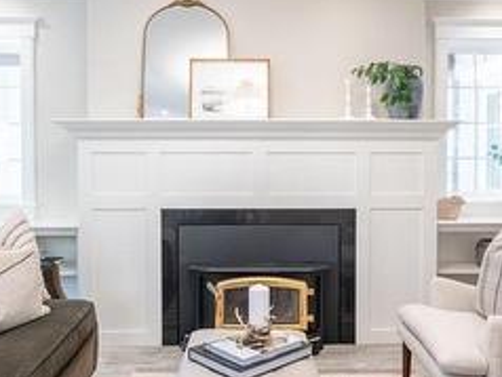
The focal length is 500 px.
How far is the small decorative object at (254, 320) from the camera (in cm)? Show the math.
Edges: (264, 283), (252, 347)
True size ≈ 25.0 cm
Apparent size = √((264 − 252)² + (347 − 283)²) = 65 px
Distance = focal length × true size ÷ apparent size = 500 × 25.0 ÷ 65 = 192.3 cm
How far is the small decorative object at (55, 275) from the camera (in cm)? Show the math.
Edges: (51, 256), (55, 299)
True size ≈ 23.6 cm
Apparent size = √((55 − 51)² + (299 − 256)²) = 43 px
Distance = focal length × true size ÷ apparent size = 500 × 23.6 ÷ 43 = 274.4 cm
